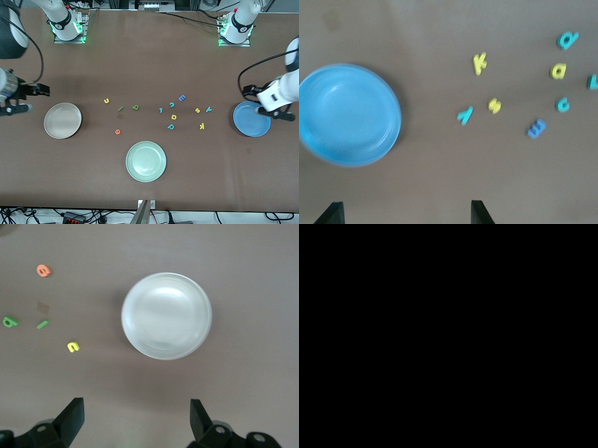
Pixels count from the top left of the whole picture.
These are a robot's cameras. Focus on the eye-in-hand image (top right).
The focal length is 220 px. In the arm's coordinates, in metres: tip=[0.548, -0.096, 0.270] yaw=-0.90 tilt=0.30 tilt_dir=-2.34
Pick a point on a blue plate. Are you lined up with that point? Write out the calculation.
Blue plate: at (345, 114)
Spot straight below the gripper: (410, 103)
Gap right in the image ≈ -0.126 m
Gap up in the image ≈ -0.017 m
Image right, in the arm's axes = (cos(yaw), sin(yaw)) = (cos(-0.90), sin(-0.90)) = (0.622, -0.783)
Image up, in the arm's axes = (-sin(yaw), cos(yaw)) = (0.783, 0.622)
Move = gap right × image right + gap up × image up = -0.126 × (0.622, -0.783) + (-0.017) × (0.783, 0.622) = (-0.092, 0.088) m
Goal = tip + move = (0.548, -0.096) + (-0.092, 0.088) = (0.456, -0.008) m
Length of the move = √((-0.092)² + 0.088²) = 0.127 m
Lined up (within 0.02 m)? 0.127 ≥ 0.02, so no
